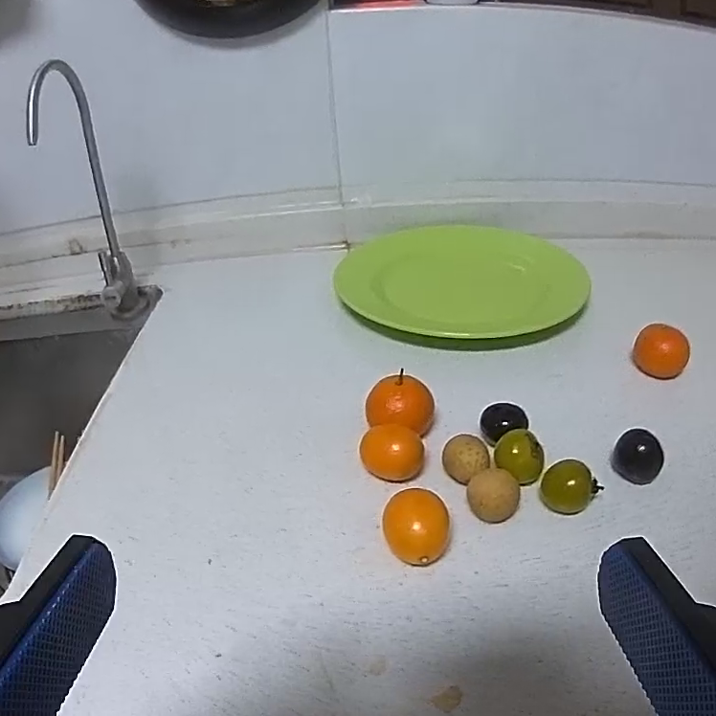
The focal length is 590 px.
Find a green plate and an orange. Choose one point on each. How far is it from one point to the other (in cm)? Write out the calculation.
Green plate: at (467, 283), depth ≈ 50.1 cm
Orange: at (413, 521), depth ≈ 26.0 cm
Difference across the image ≈ 16.1 cm
Depth difference = 50.1 - 26.0 = 24.1 cm
Distance = √(difference across the image² + depth difference²) = √(16.1² + 24.1²) = 29.0 cm
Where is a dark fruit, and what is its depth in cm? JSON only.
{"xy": [637, 457], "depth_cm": 29.1}
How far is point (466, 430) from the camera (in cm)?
35.0
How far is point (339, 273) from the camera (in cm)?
50.2
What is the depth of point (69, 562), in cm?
8.9
